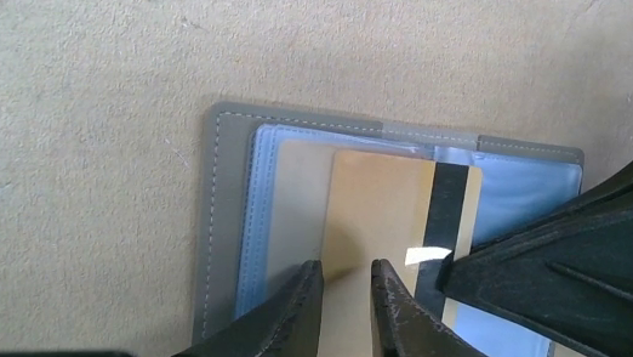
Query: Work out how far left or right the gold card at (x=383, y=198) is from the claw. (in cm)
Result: 1.3 centimetres right.
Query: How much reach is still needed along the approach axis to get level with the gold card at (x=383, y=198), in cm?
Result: 2.5 centimetres.
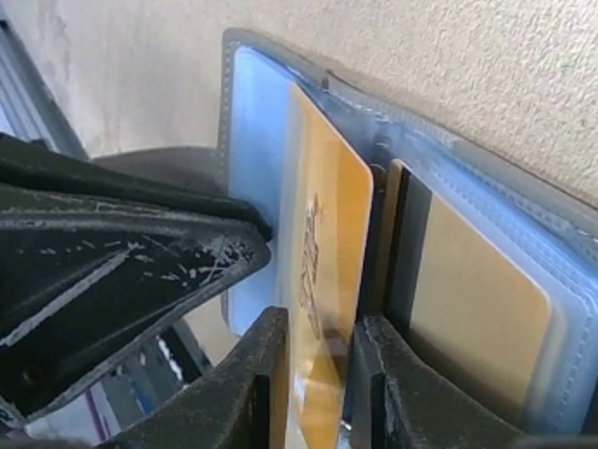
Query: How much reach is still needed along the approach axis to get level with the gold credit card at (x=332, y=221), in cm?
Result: 1.2 centimetres.
